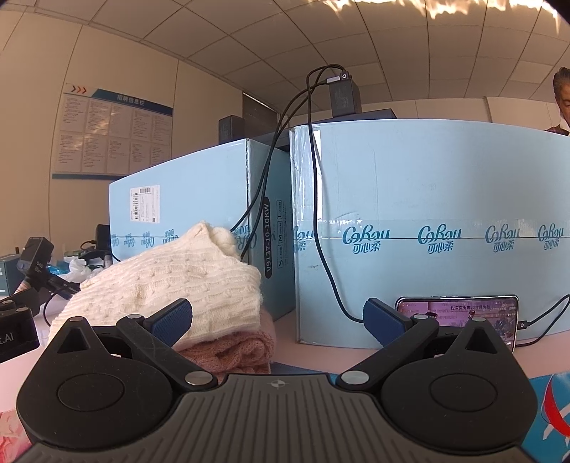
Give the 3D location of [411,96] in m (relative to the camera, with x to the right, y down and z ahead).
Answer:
(2.054, -2.132, 3.235)

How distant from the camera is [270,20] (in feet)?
5.891

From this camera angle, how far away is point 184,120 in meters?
2.463

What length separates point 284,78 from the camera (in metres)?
2.983

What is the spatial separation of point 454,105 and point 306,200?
4.251 meters

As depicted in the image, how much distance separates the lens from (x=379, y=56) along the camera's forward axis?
230.1 centimetres

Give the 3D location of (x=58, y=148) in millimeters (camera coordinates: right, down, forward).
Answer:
(-1602, -660, 1395)

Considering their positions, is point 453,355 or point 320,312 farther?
point 320,312

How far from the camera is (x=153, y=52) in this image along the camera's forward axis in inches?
78.40

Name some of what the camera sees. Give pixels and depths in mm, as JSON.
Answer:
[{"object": "phone", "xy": [460, 315], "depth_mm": 239}, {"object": "folded pink knit garment", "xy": [235, 351], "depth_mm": 218}, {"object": "cream sweater", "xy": [167, 281], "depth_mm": 225}]

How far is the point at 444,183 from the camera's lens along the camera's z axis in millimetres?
253

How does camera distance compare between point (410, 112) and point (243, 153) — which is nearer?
point (243, 153)

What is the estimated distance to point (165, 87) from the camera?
7.203ft

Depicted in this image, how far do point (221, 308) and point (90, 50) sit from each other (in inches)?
100.94

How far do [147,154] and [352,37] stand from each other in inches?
90.43

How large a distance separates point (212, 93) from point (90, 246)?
2.764 metres

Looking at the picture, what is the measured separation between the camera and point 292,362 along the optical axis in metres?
0.285

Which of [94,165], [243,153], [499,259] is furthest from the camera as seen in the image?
[94,165]
